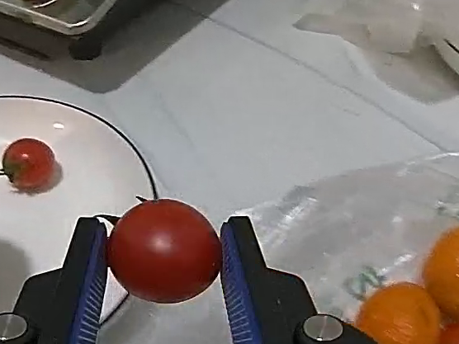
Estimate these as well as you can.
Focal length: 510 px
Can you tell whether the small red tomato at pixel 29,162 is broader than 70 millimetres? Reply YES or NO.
NO.

